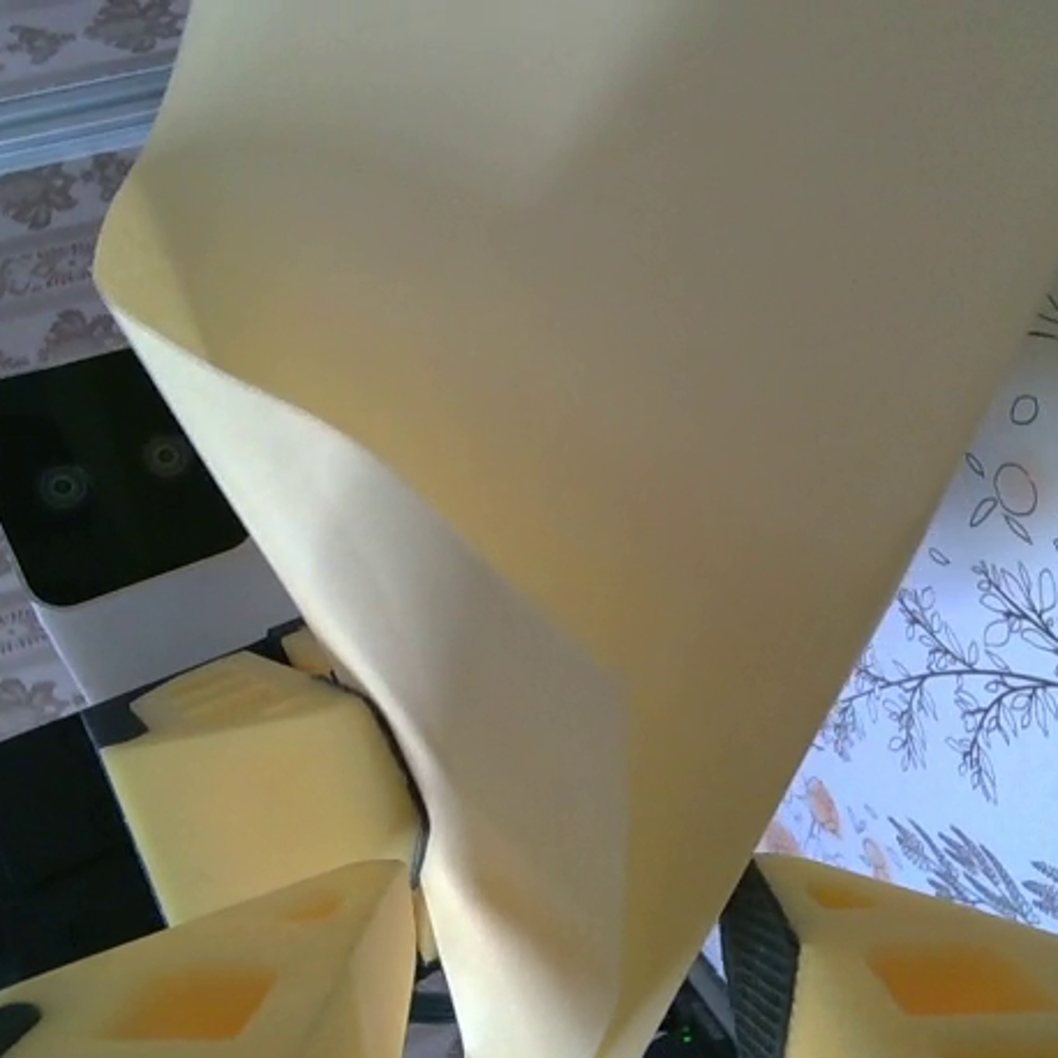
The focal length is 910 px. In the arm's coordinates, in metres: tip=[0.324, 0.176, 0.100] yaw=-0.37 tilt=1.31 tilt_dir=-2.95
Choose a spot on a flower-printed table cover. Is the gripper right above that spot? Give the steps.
Flower-printed table cover: at (1052, 749)
Where the gripper would land: (575, 897)
Offset right in the image ~ -0.008 m (as if seen from straight overhead; perspective puts the point's pixel right of the landing spot)
Offset up in the image ~ -0.050 m (as if seen from straight overhead; perspective puts the point's pixel above the landing spot)
Image right, in the arm's axes = (cos(yaw), sin(yaw)) = (cos(-0.37), sin(-0.37)) = (0.932, -0.362)
Image up, in the arm's axes = (-sin(yaw), cos(yaw)) = (0.362, 0.932)
Move = offset right * image right + offset up * image up = -0.008 * (0.932, -0.362) + (-0.050) * (0.362, 0.932) = (-0.026, -0.044) m
Goal = tip + move = (0.324, 0.176) + (-0.026, -0.044) = (0.298, 0.132) m
Length of the move = sqrt((-0.026)**2 + (-0.044)**2) = 0.051 m
Lined up (within 0.02 m)? 0.051 >= 0.02, so no
